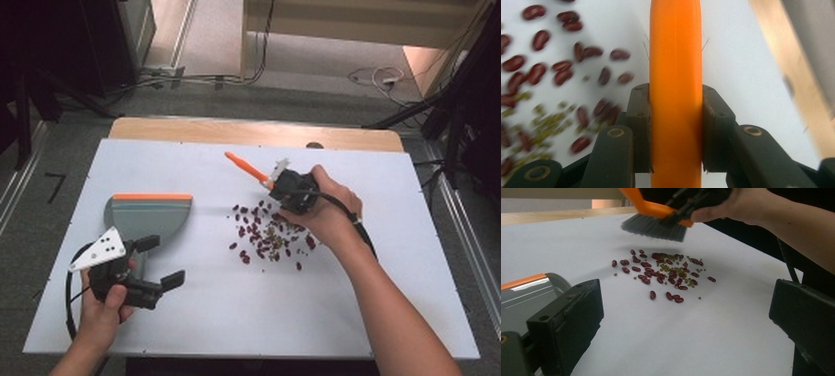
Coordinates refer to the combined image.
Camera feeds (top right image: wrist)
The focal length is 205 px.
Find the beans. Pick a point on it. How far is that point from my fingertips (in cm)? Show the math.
Where the fingertips would meet: at (672, 115), depth: about 11.2 cm
Beans: at (538, 73), depth: about 14.1 cm
Forward = object depth - fingertip depth = 14.1 - 11.2 = 2.9 cm
Right of the fingertips: about -9.1 cm
Down from the fingertips: about -2.7 cm
Total distance = sqrt(forward^2 + right^2 + down^2) = sqrt(2.9^2 + (-9.1)^2 + (-2.7)^2) = 9.9 cm
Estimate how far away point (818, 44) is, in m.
1.327
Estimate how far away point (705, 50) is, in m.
0.210
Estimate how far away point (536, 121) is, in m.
0.138
